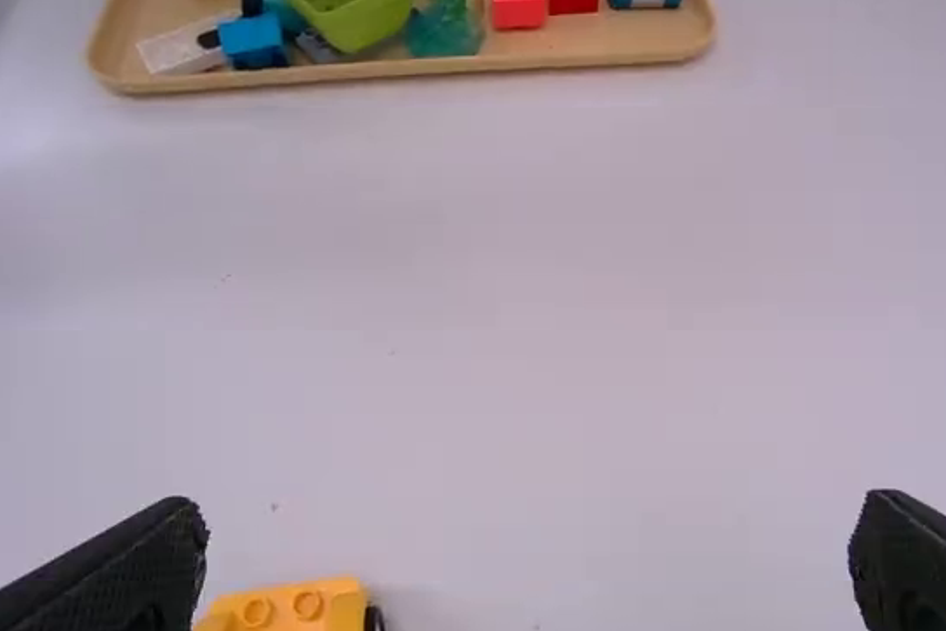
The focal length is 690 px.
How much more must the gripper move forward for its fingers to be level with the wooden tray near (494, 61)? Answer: About 0.348 m
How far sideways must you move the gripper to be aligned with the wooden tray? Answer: Left by 0.023 m
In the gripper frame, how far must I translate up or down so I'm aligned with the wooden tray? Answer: Up by 0.015 m
